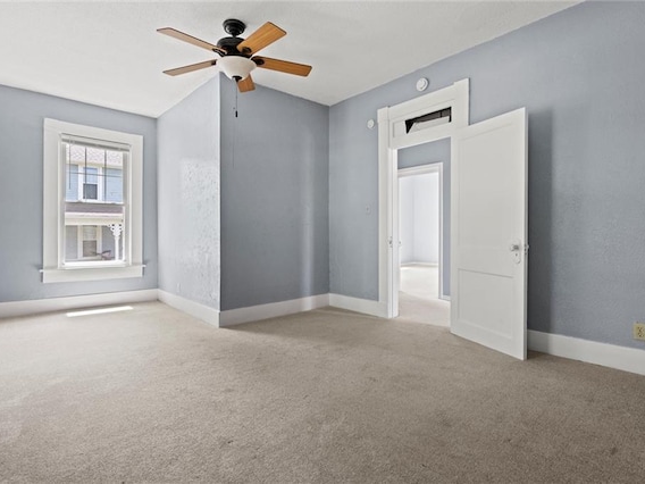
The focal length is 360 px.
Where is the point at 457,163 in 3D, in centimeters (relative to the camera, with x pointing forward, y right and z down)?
(352, 132, -77)

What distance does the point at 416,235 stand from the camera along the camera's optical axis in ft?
36.3

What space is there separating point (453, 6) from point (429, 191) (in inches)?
328

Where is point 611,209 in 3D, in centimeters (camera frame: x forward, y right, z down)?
(269, 219, -24)

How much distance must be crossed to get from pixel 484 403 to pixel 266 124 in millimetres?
3725

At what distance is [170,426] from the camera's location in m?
1.93

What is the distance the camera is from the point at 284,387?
2.39m

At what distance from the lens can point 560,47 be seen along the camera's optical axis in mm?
2927

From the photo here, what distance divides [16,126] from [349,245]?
4416 millimetres

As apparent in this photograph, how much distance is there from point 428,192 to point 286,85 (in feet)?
24.5

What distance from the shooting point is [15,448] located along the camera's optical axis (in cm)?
175

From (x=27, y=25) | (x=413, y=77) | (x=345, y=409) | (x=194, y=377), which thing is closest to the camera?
(x=345, y=409)

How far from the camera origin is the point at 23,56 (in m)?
3.70

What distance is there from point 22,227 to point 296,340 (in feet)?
12.7

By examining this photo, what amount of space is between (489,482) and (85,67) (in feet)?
16.3

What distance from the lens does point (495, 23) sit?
3.09 m

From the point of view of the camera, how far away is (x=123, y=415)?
2.06m

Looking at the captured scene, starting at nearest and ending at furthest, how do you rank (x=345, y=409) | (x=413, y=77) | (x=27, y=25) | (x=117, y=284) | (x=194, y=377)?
(x=345, y=409) < (x=194, y=377) < (x=27, y=25) < (x=413, y=77) < (x=117, y=284)

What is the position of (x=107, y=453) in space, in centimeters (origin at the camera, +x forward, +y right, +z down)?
(170, -100, 98)

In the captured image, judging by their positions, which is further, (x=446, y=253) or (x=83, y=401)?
(x=446, y=253)

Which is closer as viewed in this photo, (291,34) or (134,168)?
(291,34)

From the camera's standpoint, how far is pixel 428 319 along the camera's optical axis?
423 cm
